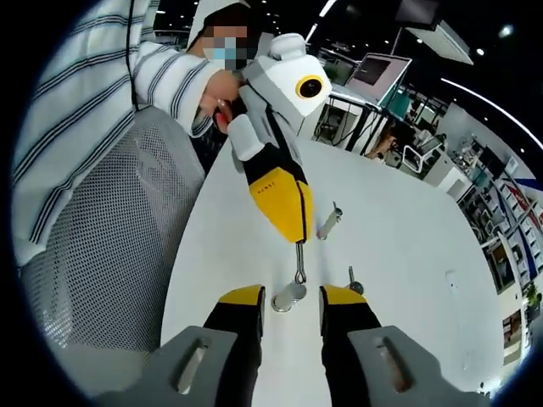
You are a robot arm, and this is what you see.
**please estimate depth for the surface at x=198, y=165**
roughly 30 centimeters

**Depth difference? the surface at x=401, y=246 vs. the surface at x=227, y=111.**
roughly 16 centimeters

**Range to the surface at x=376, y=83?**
roughly 48 centimeters

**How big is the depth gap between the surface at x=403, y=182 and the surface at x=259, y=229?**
roughly 27 centimeters

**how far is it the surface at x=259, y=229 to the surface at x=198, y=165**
roughly 17 centimeters

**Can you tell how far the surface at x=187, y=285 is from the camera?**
roughly 18 centimeters

